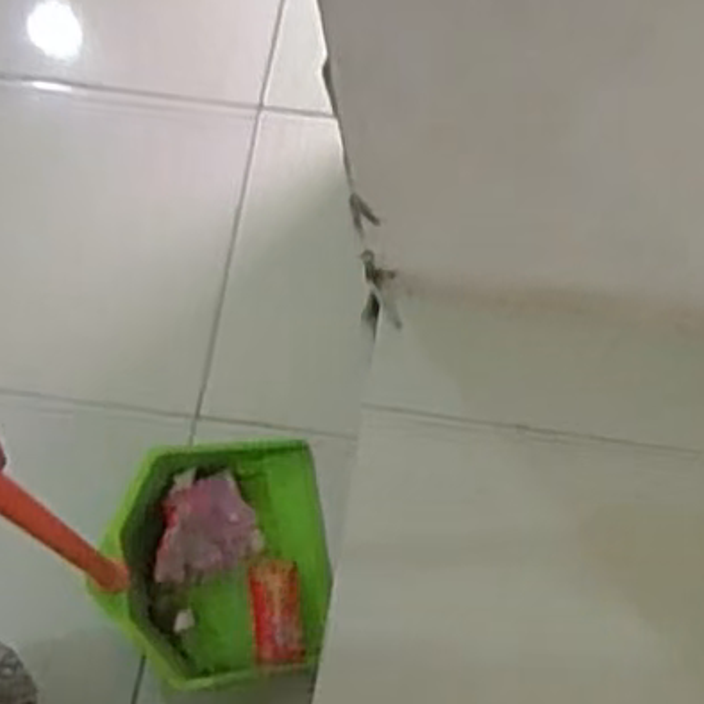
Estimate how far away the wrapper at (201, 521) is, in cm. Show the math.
Edges: (192, 470), (192, 583)
Real size ≈ 12.5 cm
Apparent size = 583 - 470 = 113 px
Focal length ≈ 1100 px
Distance = focal length × real size / apparent size = 1100 × 12.5 / 113 = 121.7 cm
